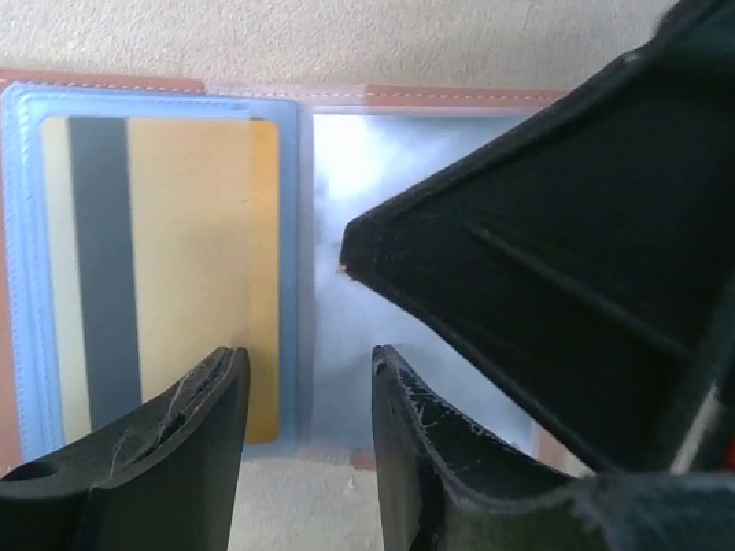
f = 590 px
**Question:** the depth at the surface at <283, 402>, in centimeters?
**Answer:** 16.4 centimeters

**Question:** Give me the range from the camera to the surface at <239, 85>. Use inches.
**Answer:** 5.9 inches

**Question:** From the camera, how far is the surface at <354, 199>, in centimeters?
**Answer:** 15.8 centimeters

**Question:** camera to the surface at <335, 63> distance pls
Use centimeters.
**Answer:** 15.6 centimeters

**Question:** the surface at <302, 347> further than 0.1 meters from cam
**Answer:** Yes

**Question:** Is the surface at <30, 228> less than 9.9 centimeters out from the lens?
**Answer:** No

